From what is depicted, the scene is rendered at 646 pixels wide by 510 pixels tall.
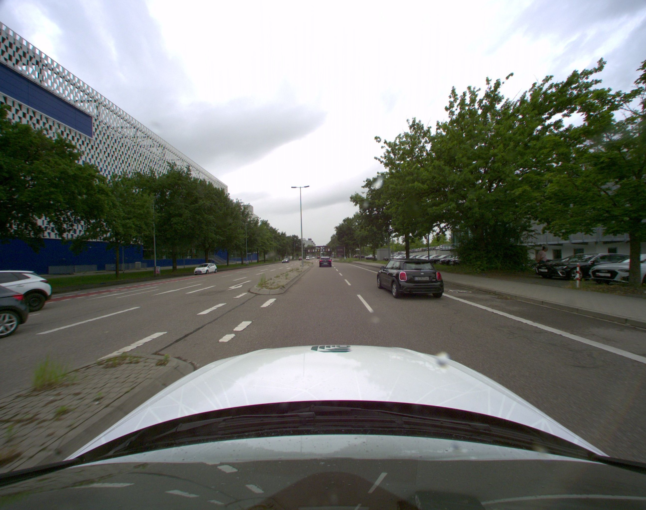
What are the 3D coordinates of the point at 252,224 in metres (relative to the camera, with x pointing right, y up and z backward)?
(-20.07, 7.66, -64.68)

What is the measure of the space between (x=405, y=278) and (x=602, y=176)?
6.79 meters

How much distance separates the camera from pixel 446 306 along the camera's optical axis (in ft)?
23.5

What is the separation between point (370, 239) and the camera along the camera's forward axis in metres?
47.2

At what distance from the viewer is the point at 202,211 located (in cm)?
3468

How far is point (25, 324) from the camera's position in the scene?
591cm

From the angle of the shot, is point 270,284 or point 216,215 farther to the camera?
point 216,215

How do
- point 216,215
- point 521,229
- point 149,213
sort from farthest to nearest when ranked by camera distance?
point 216,215 > point 149,213 > point 521,229

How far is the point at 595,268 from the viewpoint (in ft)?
34.9

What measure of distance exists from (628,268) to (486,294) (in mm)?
4657

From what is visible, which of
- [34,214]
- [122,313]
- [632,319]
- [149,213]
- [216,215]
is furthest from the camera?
[216,215]

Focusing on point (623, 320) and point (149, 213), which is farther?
point (149, 213)

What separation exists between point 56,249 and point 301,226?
33.9 meters

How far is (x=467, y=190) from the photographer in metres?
12.7

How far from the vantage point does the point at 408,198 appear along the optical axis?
16945 mm

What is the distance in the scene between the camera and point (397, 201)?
19.2 meters

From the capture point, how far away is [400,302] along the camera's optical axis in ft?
25.5

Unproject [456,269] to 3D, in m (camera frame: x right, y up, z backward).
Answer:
(8.95, -1.10, -16.74)

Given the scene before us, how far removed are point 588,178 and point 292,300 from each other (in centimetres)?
1083

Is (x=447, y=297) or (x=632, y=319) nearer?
(x=632, y=319)

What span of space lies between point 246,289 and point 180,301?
9.67 feet

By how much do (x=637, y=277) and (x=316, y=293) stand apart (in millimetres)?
11219

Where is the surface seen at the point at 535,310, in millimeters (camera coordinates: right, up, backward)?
(5610, -1519, -6509)
